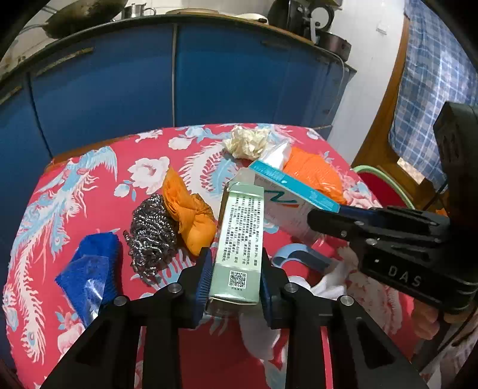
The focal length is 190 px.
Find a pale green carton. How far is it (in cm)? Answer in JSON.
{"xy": [239, 230], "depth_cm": 10.9}
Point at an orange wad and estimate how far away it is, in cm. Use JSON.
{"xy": [188, 209], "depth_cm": 12.9}
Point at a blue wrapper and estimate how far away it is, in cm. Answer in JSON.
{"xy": [89, 269], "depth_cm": 9.9}
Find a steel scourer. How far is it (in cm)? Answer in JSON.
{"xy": [152, 236], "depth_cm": 12.3}
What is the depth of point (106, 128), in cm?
36.6
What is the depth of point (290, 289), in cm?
7.6
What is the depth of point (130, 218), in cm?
17.1
